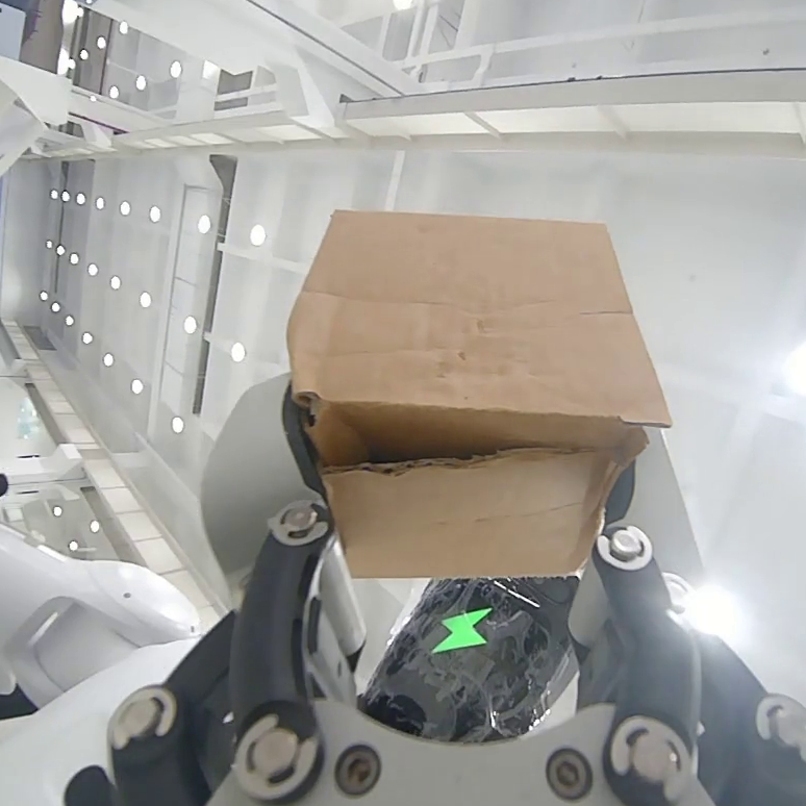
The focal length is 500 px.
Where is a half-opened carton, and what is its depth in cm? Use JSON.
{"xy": [473, 377], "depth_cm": 10.1}
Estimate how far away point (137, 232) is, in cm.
795.8
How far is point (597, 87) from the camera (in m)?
4.908
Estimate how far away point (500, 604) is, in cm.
44.7
